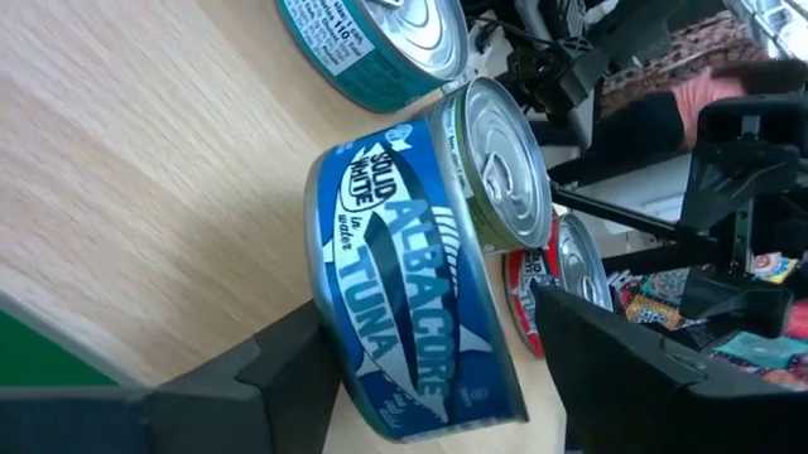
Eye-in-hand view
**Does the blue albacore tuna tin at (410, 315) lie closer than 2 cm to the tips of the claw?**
no

